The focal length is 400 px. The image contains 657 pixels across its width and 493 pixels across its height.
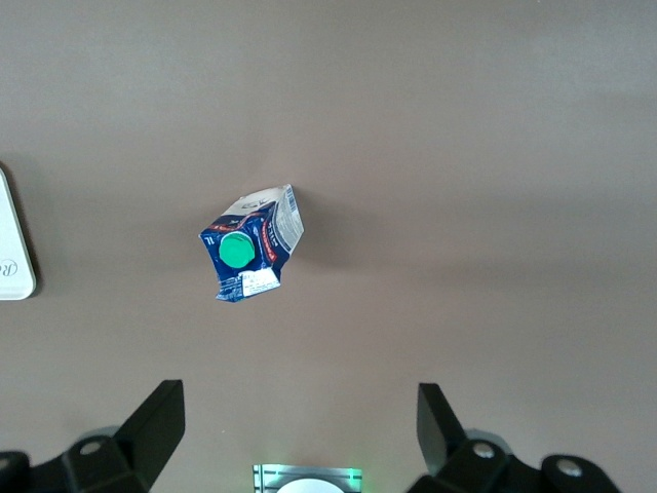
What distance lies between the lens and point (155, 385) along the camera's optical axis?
2.170 feet

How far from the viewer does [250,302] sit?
0.603 metres

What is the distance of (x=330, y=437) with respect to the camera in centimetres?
67.9

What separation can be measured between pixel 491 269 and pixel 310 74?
36.5 centimetres

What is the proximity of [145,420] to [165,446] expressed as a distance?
21 millimetres

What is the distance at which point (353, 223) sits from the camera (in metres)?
0.557

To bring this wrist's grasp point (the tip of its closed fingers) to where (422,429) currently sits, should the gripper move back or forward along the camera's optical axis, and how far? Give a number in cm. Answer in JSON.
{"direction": "back", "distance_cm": 2.4}

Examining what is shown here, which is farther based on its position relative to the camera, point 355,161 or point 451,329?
point 451,329

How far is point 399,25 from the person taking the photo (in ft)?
1.561

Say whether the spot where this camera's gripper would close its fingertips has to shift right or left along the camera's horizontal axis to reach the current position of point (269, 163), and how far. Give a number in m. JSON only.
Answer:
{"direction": "left", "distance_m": 0.072}

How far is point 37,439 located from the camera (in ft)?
2.327

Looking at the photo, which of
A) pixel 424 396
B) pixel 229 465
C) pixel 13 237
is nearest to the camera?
pixel 424 396

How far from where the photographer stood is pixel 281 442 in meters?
0.687

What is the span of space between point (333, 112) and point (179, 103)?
20.1 centimetres

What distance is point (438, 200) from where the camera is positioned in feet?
1.777

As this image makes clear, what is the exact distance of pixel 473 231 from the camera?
55.3 cm

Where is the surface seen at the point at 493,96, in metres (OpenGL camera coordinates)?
(0.204, 0.191, -0.496)

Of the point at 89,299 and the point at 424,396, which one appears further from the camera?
the point at 89,299

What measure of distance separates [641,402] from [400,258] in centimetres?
46.3

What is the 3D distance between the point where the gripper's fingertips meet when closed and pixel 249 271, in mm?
231

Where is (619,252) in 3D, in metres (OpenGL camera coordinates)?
(0.406, -0.006, -0.554)

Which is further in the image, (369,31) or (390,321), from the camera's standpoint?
(390,321)

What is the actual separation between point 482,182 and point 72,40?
1.834 ft

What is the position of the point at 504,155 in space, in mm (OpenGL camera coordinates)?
(228, 121, -519)

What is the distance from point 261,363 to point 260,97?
1.313 feet

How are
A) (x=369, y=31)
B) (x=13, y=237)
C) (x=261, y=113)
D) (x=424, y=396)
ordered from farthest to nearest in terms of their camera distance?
(x=13, y=237) > (x=261, y=113) > (x=369, y=31) > (x=424, y=396)

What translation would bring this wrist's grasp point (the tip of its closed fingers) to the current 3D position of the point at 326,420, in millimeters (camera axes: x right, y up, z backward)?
(4, -231, -505)
